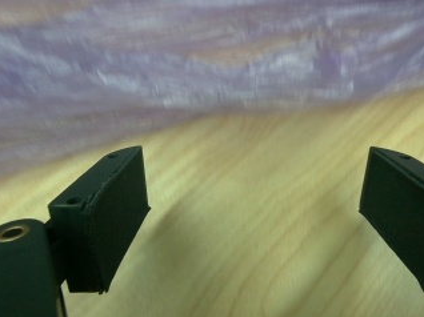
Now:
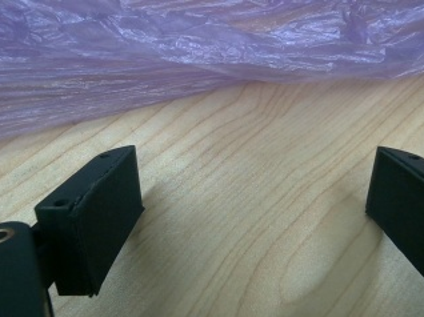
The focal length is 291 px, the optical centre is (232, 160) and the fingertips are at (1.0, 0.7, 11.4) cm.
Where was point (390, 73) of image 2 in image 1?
[365, 95]
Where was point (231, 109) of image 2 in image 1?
[215, 136]
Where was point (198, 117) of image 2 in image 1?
[184, 145]
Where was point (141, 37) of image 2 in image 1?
[124, 83]
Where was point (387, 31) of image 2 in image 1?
[360, 55]
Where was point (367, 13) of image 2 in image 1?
[341, 39]
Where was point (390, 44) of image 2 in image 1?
[364, 68]
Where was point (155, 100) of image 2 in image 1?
[143, 131]
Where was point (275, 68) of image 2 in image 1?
[250, 104]
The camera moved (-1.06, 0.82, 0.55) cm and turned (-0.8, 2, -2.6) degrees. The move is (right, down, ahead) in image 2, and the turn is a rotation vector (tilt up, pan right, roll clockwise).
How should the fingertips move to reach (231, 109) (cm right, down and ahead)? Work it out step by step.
Match in image 1: (215, 136)
Lens distortion: small
Without the rotation = (215, 136) rotated by (0.8, -2, 2.6) degrees = (206, 131)
Disparity in x = 206 - 231 = -25 px
Pixels from centre = 206 - 232 = -26 px
Depth = (focal length * move right - pixels from centre * move ahead) / disparity = (291 * (-1.06) - (-26) * 0.55) / (-25) = (-308.46 - (-14.3)) / (-25) = -294.16 / (-25) = 11.8 cm
Right of the camera = (x - centre x) * depth / focal length = (231 - 232) * 11.8 / 291 = 0.0 cm
Down from the camera = (y - centre y) * depth / focal length = (109 - 160) * 11.8 / 291 = -2.1 cm
Offset = (right, down, depth) - fingertips = (0.0, -2.1, 11.8) - (1.0, 0.7, 11.4) = (-1.0, -2.8, 0.4) cm
Would the fingertips close on that exact spot? no
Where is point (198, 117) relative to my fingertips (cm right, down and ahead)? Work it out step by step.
Match in image 1: (184, 145)
Lens distortion: small
Without the rotation = (184, 145) rotated by (0.8, -2, 2.6) degrees = (174, 138)
Disparity in x = 174 - 198 = -24 px
Pixels from centre = 174 - 232 = -58 px
Depth = (focal length * move right - pixels from centre * move ahead) / disparity = (291 * (-1.06) - (-58) * 0.55) / (-24) = (-308.46 - (-31.9)) / (-24) = -276.56 / (-24) = 11.5 cm
Right of the camera = (x - centre x) * depth / focal length = (198 - 232) * 11.5 / 291 = -1.3 cm
Down from the camera = (y - centre y) * depth / focal length = (117 - 160) * 11.5 / 291 = -1.7 cm
Offset = (right, down, depth) - fingertips = (-1.3, -1.7, 11.5) - (1.0, 0.7, 11.4) = (-2.3, -2.4, 0.1) cm
Would the fingertips close on that exact spot? no
